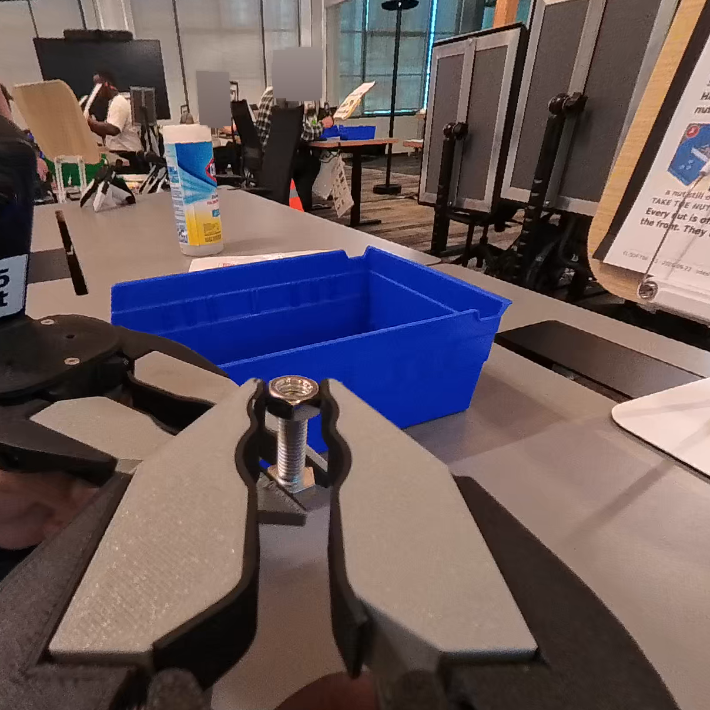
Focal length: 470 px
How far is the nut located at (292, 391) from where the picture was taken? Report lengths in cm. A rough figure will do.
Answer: 14 centimeters
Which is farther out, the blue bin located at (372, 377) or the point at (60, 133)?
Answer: the point at (60, 133)
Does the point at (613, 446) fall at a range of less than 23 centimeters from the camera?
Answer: no
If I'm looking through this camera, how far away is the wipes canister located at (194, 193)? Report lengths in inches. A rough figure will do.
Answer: 35 inches
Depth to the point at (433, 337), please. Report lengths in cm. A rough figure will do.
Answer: 37 centimeters
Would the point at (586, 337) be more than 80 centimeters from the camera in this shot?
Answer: no
